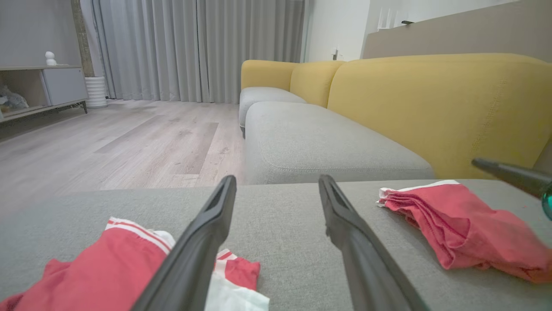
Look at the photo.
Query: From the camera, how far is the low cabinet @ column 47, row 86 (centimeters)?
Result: 170.0cm
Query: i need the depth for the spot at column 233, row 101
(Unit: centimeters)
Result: 345.3cm
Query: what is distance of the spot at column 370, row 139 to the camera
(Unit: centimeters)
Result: 74.4cm
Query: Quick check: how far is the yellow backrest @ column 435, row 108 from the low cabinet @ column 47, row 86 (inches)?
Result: 107.7in
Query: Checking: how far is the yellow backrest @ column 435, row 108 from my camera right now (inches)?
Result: 27.2in
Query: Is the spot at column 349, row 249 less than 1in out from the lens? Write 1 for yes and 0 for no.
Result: 0
